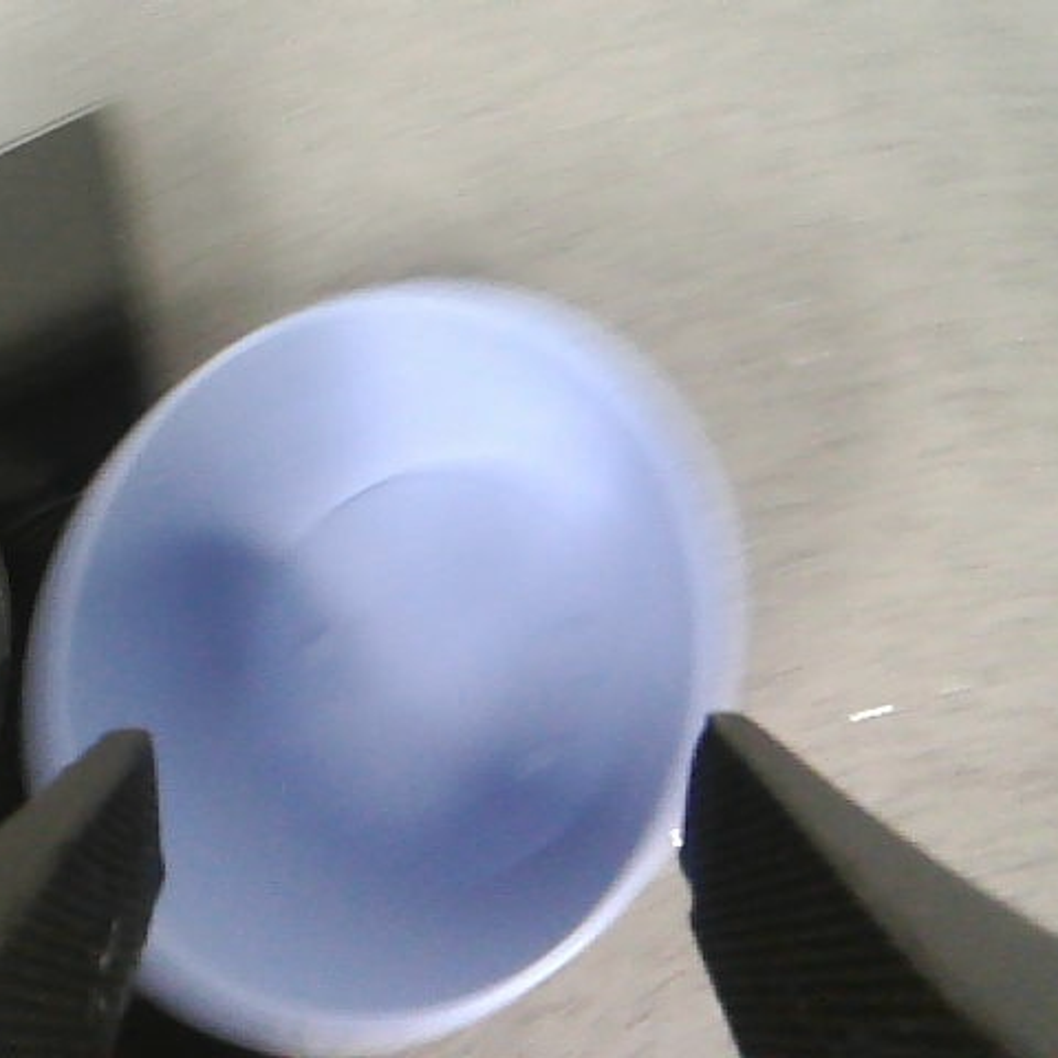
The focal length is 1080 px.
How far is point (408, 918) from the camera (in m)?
0.244
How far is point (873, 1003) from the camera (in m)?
0.075
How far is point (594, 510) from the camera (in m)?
0.260
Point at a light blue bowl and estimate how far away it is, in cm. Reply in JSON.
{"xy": [402, 578], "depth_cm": 29.2}
